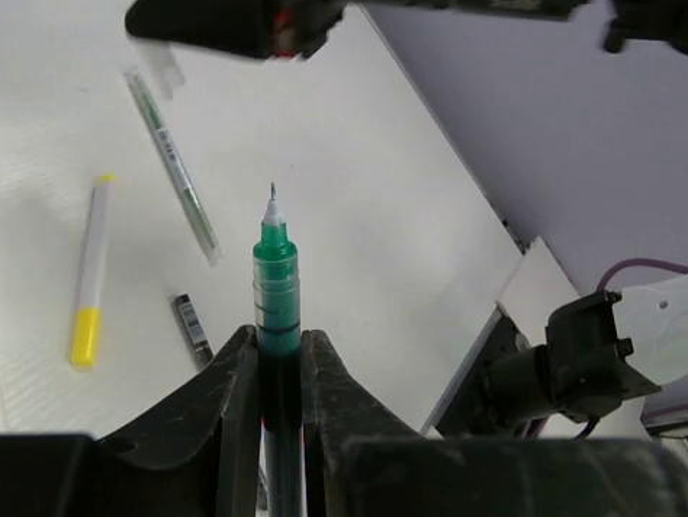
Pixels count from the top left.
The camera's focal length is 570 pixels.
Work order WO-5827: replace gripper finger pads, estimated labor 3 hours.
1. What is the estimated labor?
The estimated labor is 3 hours.
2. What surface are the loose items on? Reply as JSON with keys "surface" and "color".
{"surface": "table", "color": "white"}
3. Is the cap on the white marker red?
No, it's yellow.
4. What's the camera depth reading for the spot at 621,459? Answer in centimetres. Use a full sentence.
The estimated depth of the spot at 621,459 from the camera is 3.4 cm.
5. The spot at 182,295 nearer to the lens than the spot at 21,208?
No.
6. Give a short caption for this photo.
Robot gripper holding a pen above a table
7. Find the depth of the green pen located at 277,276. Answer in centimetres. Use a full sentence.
The green pen located at 277,276 sits 11.8 cm from the camera.
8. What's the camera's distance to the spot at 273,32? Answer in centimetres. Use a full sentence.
The spot at 273,32 lies at roughly 24.5 cm from the camera.
